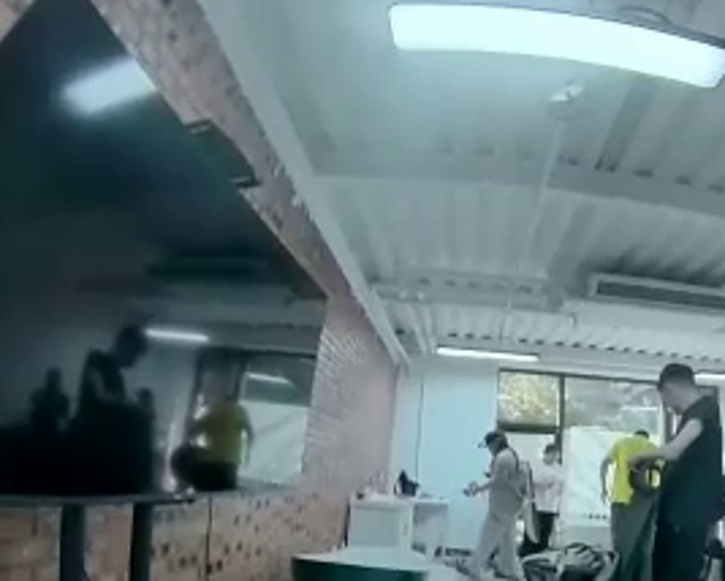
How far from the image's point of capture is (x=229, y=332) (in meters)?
1.086

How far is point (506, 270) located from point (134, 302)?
346.9cm

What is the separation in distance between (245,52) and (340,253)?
1593 mm

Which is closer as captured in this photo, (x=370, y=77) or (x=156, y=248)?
(x=156, y=248)

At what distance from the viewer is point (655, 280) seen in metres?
2.904

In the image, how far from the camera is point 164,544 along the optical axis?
4.256 feet

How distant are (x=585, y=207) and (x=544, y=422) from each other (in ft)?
11.102

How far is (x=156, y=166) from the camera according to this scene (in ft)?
2.720

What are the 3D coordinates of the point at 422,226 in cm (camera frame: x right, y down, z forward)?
(47.5, -53.2, 342.1)

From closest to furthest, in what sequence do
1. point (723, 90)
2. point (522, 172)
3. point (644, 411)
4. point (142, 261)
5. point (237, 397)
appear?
point (142, 261) < point (237, 397) < point (723, 90) < point (522, 172) < point (644, 411)

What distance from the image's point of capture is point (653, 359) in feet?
15.295

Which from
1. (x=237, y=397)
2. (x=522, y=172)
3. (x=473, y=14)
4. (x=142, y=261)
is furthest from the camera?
(x=522, y=172)

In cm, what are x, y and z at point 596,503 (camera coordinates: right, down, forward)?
(305.0, 282.2, 435.8)

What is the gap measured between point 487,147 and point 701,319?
2546 millimetres

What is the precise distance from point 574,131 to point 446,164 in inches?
30.90

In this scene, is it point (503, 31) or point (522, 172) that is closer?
point (503, 31)

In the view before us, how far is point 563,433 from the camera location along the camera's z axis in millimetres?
4820

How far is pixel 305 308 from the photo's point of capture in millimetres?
1516

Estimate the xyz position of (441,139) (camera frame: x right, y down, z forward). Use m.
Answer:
(0.445, -0.933, 2.509)

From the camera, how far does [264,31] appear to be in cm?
204.1

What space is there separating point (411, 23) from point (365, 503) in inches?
140.96

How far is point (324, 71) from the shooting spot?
7.288 feet

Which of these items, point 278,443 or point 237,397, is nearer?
point 237,397
